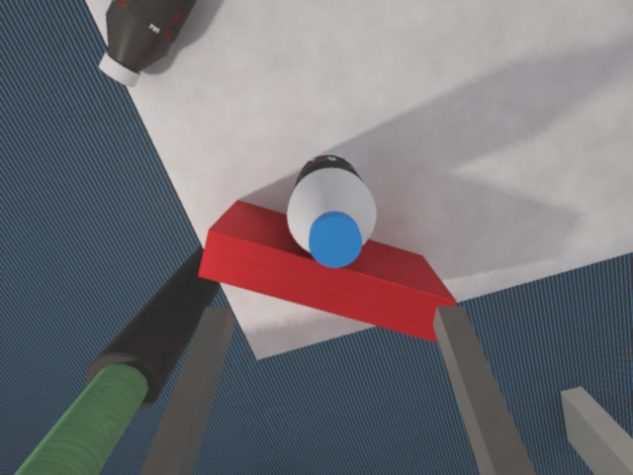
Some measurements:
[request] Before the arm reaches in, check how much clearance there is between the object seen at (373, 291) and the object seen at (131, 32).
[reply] 13.4 cm
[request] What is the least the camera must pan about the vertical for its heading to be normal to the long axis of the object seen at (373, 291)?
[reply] 17 degrees
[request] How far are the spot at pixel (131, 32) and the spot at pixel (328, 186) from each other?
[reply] 20.8 cm
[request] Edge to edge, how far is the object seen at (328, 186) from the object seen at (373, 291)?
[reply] 1.3 cm
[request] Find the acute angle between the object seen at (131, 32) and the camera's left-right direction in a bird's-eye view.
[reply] 54 degrees
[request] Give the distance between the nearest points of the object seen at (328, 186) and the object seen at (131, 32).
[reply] 15.4 cm
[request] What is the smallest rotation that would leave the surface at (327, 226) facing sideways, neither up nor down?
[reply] 90 degrees
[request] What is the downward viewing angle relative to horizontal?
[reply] 71 degrees
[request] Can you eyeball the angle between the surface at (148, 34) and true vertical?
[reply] 51 degrees
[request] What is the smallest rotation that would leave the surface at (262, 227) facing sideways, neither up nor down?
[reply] 0 degrees
